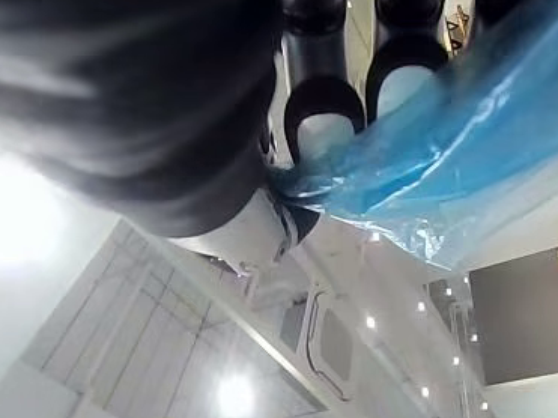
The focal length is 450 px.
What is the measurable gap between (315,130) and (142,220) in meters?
0.045

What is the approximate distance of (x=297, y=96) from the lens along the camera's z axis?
0.113 m

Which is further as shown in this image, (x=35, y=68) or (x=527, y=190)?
(x=527, y=190)

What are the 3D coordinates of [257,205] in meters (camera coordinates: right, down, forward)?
(-0.004, -0.001, 0.099)

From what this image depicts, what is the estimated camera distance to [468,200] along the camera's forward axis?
0.323 feet

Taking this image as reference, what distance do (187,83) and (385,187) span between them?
53mm

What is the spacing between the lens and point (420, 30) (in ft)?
0.351

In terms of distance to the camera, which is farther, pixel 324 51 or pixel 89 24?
pixel 324 51

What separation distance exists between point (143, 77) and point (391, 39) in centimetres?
7.0

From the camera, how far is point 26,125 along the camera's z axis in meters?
0.067

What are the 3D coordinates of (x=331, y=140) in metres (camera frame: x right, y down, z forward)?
(0.013, -0.016, 0.108)

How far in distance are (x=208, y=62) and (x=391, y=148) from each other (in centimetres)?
4.8

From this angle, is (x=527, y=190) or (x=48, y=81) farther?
(x=527, y=190)

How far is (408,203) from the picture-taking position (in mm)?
102

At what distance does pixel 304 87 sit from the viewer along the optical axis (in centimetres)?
11.5

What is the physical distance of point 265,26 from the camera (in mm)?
67

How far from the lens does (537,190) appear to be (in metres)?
0.097

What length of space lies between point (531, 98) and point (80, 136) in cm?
7.6

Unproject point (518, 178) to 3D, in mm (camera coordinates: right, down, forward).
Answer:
(51, -7, 93)

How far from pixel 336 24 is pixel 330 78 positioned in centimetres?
1.4

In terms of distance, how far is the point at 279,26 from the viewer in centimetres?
7.1
